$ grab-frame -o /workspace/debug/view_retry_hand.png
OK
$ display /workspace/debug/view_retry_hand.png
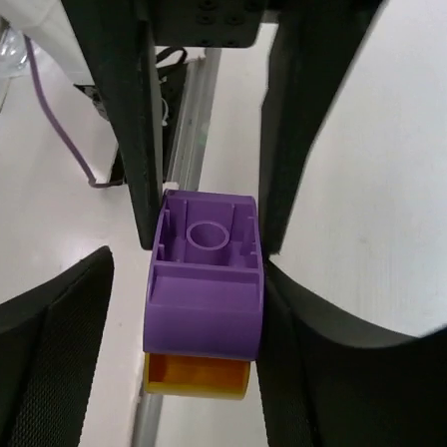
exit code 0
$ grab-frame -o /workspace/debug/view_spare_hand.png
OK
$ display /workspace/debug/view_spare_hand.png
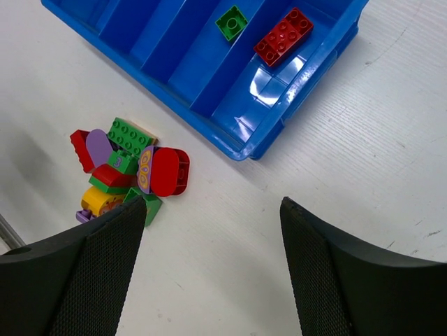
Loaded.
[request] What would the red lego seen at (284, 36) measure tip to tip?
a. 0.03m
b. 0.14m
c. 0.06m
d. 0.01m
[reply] c. 0.06m
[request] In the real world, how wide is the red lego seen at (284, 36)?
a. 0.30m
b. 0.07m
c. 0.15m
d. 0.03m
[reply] d. 0.03m
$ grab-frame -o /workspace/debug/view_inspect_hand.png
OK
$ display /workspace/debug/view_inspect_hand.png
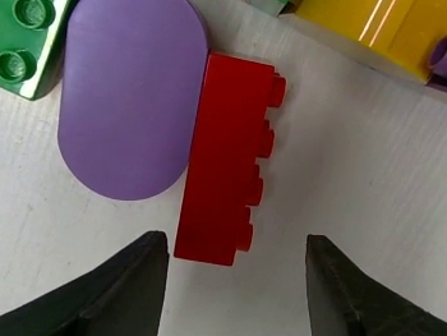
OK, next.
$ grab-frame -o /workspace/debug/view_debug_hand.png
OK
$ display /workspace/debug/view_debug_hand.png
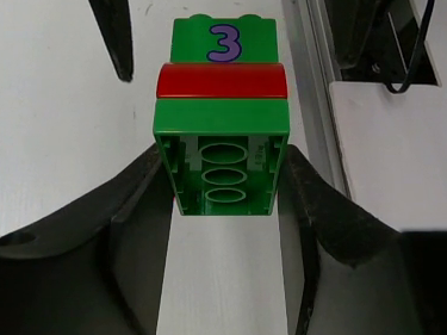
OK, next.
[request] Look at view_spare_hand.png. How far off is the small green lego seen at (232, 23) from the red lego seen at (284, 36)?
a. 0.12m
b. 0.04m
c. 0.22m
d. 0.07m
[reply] d. 0.07m
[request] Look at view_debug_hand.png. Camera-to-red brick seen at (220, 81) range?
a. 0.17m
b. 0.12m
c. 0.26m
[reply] b. 0.12m
